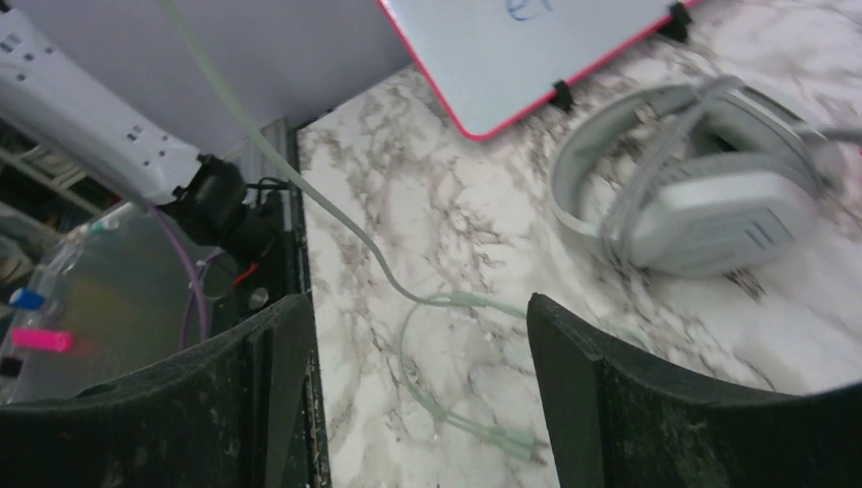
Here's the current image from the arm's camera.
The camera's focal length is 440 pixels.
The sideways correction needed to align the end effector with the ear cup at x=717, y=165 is 0.195 m right.
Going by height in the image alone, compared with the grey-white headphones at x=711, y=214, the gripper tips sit lower.
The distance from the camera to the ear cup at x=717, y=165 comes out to 0.291 m.
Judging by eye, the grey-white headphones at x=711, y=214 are 0.284 m from the camera.
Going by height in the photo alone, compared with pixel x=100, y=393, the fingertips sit higher.
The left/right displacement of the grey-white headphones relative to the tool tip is 0.186 m right.
